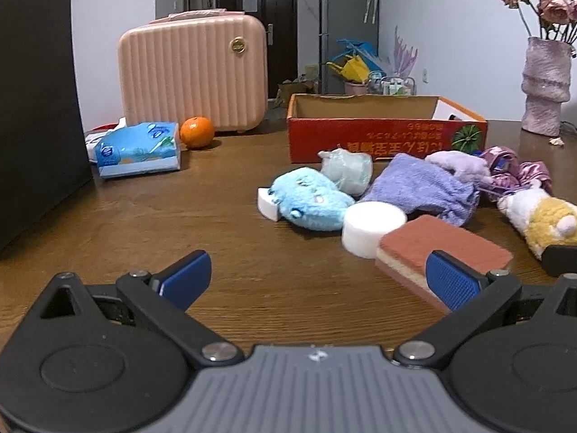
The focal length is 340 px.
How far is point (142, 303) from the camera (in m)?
0.075
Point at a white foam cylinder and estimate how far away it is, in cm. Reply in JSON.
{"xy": [374, 227], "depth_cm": 29.1}
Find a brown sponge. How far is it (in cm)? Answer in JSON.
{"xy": [437, 235], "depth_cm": 27.3}
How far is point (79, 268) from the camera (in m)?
0.260
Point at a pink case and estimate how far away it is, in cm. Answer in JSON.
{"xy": [193, 73], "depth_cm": 59.6}
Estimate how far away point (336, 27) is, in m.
2.965
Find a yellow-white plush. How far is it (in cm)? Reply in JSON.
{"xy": [556, 225], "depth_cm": 24.9}
